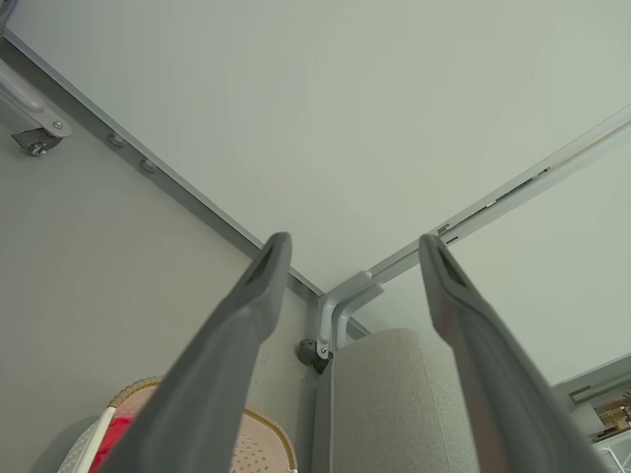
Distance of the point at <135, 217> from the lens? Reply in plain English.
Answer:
The estimated depth of the point at <135, 217> from the camera is 72.2 centimeters.
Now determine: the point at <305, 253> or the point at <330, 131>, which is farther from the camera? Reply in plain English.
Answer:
Of the point at <305, 253> and the point at <330, 131>, the one farther from the camera is the point at <305, 253>.
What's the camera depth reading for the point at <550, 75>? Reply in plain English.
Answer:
The point at <550, 75> is at a depth of 60.4 centimeters.
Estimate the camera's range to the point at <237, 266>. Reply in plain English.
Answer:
From where the picture was taken, the point at <237, 266> is about 88.1 centimeters away.
